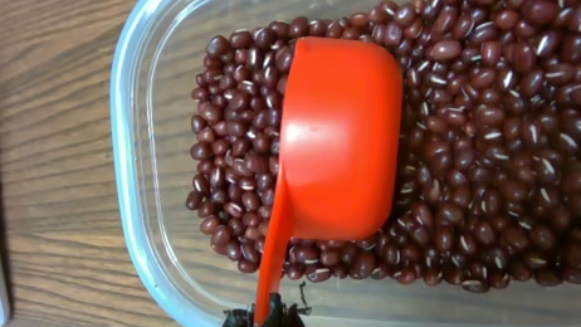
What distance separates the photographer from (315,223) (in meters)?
0.11

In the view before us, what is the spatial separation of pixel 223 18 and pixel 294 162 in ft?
0.39

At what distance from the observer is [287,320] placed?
0.08 meters

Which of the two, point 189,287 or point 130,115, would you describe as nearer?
point 130,115

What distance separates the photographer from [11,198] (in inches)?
10.31

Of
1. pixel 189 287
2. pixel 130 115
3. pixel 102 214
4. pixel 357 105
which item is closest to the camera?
pixel 357 105

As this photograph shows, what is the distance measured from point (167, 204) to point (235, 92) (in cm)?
9.4

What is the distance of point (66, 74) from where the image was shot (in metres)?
0.24

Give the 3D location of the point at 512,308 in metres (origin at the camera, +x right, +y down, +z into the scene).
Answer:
(0.084, 0.055, 0.154)

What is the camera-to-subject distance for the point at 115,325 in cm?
23.0

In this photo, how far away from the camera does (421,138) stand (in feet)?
0.42

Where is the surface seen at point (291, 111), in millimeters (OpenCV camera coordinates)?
(0, -14, 111)

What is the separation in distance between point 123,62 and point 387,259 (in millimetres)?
102

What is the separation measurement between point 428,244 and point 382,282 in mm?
53

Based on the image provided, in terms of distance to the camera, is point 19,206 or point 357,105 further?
point 19,206

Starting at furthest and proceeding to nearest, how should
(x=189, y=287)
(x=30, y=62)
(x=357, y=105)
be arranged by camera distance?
(x=30, y=62) → (x=189, y=287) → (x=357, y=105)

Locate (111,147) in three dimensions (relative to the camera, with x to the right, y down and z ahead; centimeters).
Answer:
(-10.1, -0.9, 22.8)

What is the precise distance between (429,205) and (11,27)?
0.908 feet

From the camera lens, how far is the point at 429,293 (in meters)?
0.17

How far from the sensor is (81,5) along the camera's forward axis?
0.23 m

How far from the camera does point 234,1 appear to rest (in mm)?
197

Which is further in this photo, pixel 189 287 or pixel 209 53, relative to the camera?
pixel 189 287

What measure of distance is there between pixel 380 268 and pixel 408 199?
24 mm
